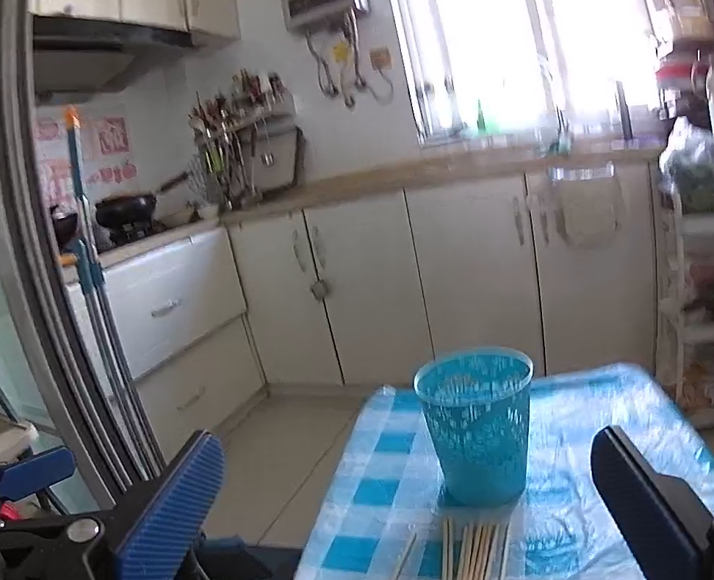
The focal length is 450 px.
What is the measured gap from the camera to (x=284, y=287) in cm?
163.6

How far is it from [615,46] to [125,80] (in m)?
2.07

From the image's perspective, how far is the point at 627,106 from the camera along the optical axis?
4.344 feet

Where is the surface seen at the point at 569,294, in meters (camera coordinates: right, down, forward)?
(0.623, 0.010, 1.228)

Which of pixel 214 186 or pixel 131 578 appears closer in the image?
pixel 131 578

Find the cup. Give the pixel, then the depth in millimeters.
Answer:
(478, 430), 436 millimeters

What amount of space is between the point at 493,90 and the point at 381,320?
1.05m

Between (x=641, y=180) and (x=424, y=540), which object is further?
(x=641, y=180)

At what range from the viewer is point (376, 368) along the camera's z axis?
1.60 m

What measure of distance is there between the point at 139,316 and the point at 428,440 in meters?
0.99

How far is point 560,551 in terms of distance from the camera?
369mm

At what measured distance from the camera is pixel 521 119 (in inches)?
65.18

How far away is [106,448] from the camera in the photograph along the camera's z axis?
19.96 inches

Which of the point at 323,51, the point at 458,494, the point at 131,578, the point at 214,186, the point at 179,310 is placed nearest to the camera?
the point at 131,578

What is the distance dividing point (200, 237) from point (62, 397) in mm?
1108

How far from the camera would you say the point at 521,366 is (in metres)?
0.49

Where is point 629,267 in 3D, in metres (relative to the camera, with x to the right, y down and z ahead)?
(0.774, -0.072, 1.126)

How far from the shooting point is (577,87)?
1531mm
